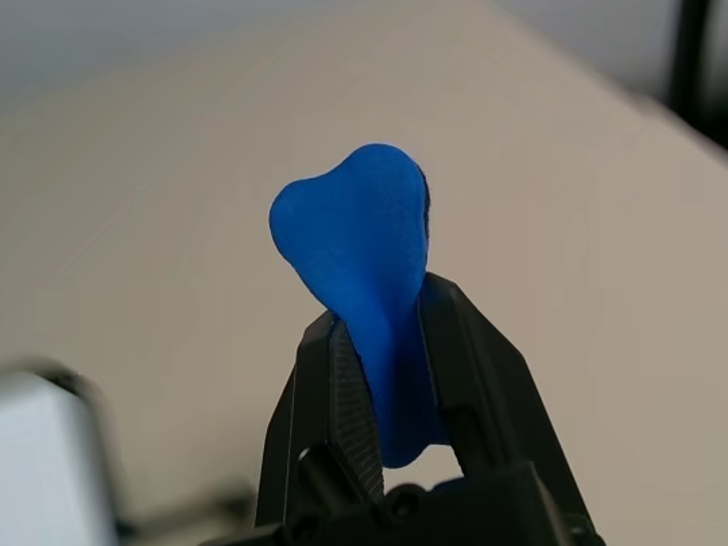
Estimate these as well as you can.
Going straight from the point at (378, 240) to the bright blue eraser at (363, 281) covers 1.0 cm.
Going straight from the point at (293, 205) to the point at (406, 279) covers 3.1 cm.
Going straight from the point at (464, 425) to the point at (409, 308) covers 4.0 cm.
